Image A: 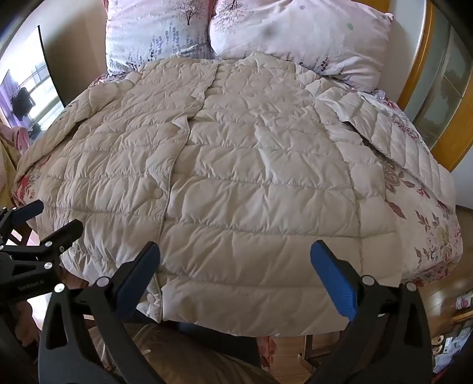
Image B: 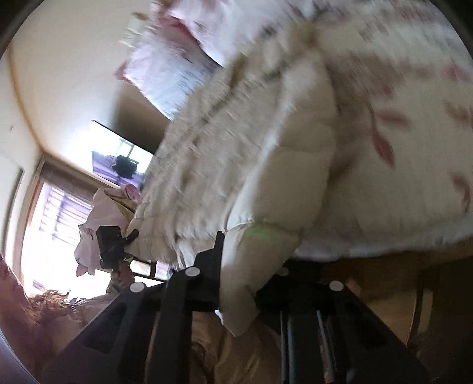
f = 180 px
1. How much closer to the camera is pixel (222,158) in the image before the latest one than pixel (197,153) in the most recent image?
12.5 centimetres
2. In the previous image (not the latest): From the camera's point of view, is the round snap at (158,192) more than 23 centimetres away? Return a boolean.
false
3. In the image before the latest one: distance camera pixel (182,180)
17.3 centimetres
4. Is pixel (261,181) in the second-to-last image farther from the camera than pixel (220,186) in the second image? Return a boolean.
false
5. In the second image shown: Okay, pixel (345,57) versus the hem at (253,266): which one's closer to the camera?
the hem at (253,266)
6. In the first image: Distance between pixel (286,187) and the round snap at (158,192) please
12.5 centimetres
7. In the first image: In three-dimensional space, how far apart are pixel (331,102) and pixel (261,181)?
24.9 centimetres
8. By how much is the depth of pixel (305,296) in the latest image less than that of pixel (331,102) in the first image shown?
21.7 centimetres
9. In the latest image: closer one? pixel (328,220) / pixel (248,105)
pixel (328,220)
